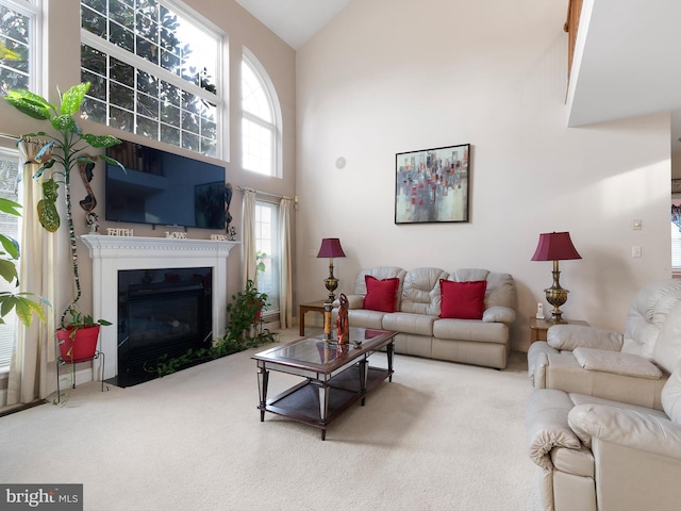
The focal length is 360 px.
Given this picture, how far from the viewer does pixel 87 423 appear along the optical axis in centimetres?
245

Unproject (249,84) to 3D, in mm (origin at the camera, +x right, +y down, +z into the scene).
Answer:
(-1313, -2464, 5227)

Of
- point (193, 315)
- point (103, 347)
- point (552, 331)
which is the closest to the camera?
point (552, 331)

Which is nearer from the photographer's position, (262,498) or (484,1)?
(262,498)

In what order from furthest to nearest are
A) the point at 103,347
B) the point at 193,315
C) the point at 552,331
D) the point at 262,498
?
the point at 193,315 > the point at 103,347 > the point at 552,331 > the point at 262,498

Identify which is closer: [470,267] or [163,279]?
[163,279]

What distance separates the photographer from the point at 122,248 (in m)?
3.43

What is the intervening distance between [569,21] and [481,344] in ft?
11.4

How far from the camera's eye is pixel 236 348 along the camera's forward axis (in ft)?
14.2

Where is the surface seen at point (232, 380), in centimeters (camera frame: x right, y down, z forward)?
(-99, 114, 331)

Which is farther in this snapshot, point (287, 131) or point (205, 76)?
point (287, 131)

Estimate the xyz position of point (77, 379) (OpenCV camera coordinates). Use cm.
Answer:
(-228, 108, 314)

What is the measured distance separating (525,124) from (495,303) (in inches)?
85.2

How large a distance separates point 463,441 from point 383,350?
2129mm

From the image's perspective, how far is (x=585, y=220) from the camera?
401 centimetres

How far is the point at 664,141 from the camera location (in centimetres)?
366

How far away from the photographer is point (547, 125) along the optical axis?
4.18 meters

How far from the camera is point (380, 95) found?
205 inches

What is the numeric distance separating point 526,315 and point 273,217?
3694 mm

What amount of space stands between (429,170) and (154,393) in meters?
3.97

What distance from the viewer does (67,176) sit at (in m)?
2.93

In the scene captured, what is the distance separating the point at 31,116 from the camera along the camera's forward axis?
8.93 ft

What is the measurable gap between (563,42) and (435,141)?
1.70 meters
